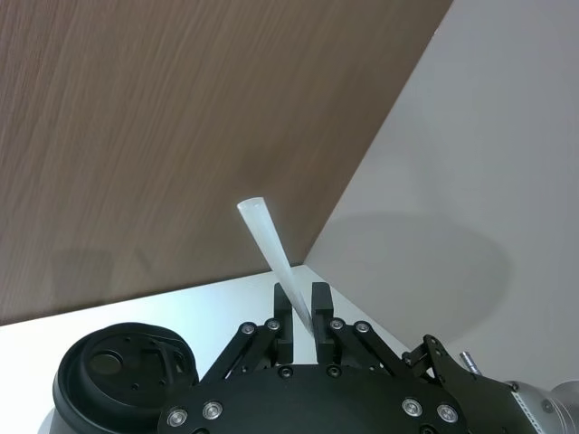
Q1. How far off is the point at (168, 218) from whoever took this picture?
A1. Somewhere near 16.3 in.

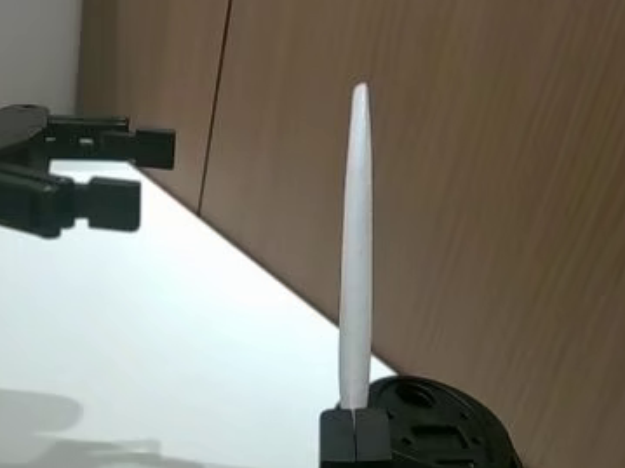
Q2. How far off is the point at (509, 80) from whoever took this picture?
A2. Somewhere near 17.4 in.

